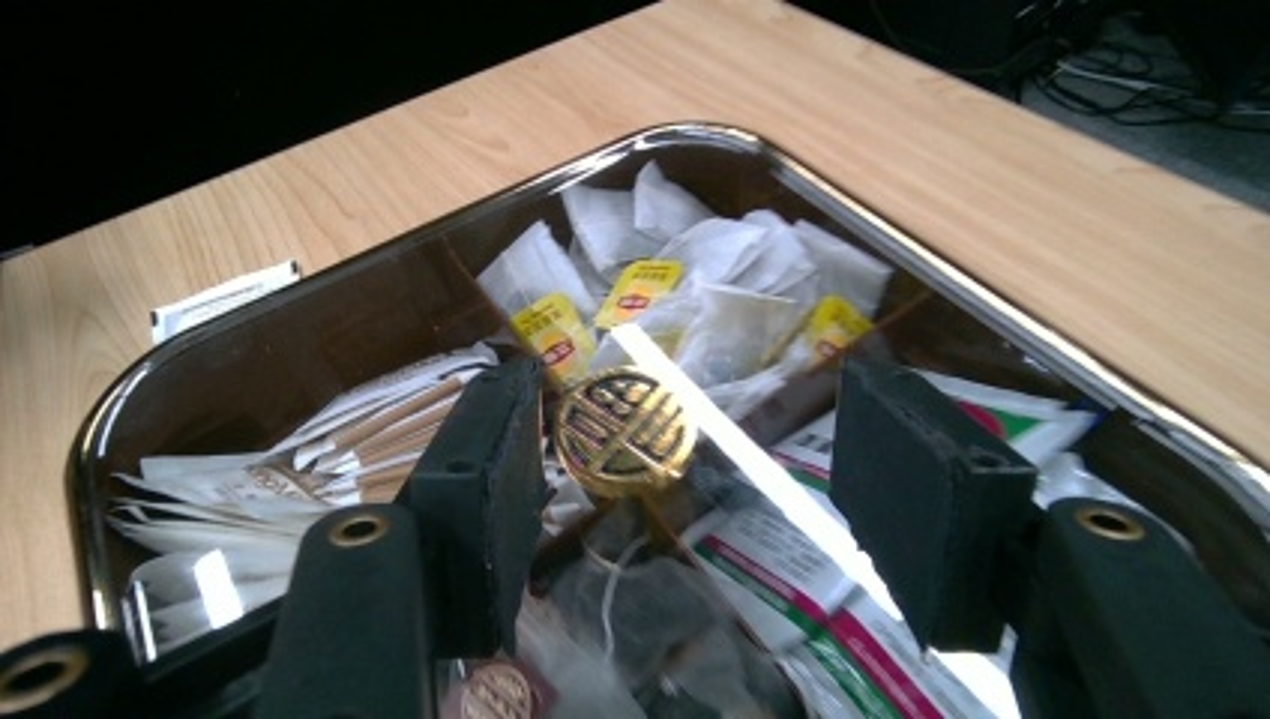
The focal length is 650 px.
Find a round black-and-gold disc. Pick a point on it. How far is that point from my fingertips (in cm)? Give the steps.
Where the fingertips would meet: pixel (685, 397), depth ≈ 11.2 cm
Round black-and-gold disc: pixel (624, 426), depth ≈ 15.1 cm
Ahead = object depth - fingertip depth = 15.1 - 11.2 = 3.9 cm
Right of the fingertips ≈ -1.1 cm
Down from the fingertips ≈ 0.9 cm
Straight-line distance = sqrt(ahead^2 + right^2 + down^2) = sqrt(3.9^2 + (-1.1)^2 + 0.9^2) = 4.2 cm
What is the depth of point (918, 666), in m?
0.147
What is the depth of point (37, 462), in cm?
25.6
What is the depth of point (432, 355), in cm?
26.2
